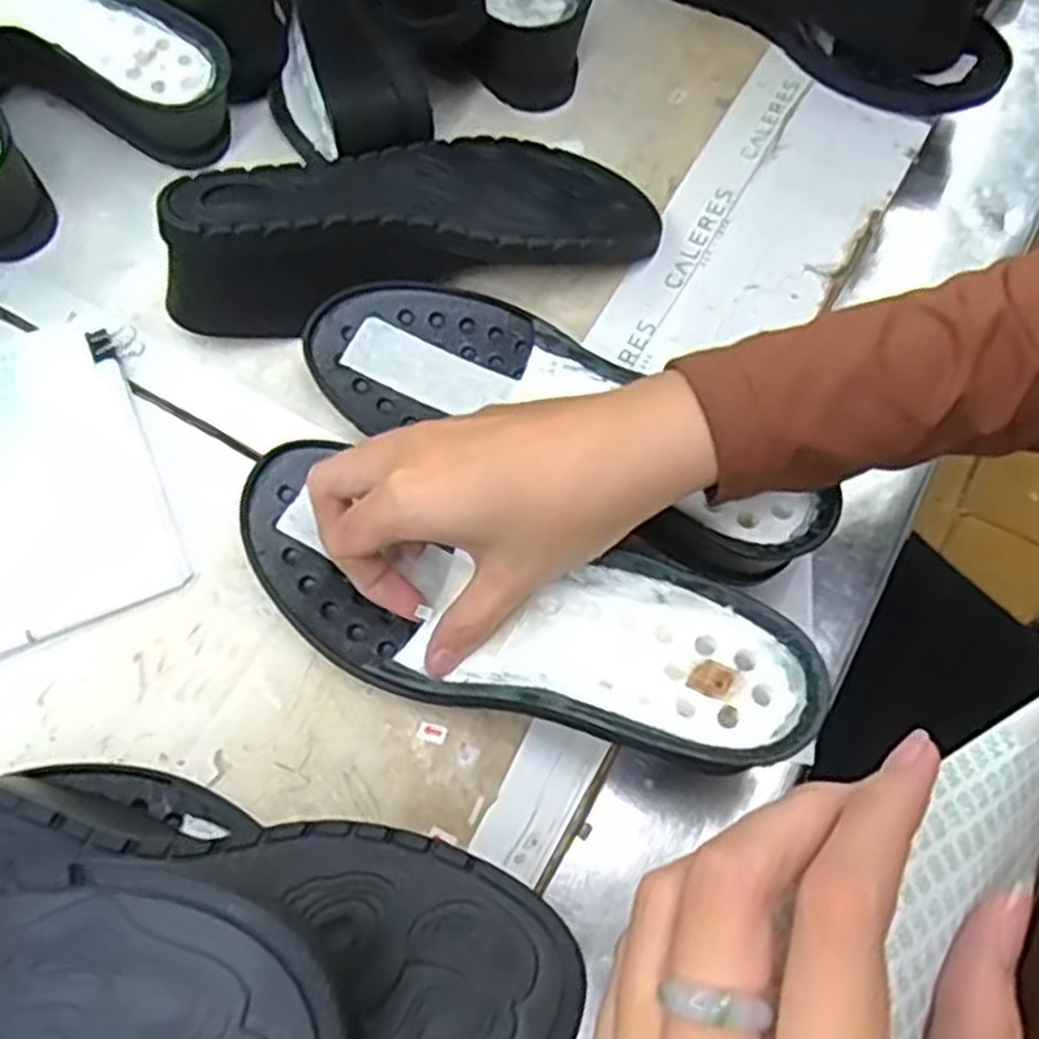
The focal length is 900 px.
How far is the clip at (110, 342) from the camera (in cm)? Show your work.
Endpoints: (88, 346), (144, 341)
Physical size ≈ 2.8 cm
Apparent size = sqrt((144 - 88)^2 + (346 - 341)^2) = 56 px
Distance from the camera = focal length * physical size / apparent size = 900 * 2.8 / 56 = 45.0 cm
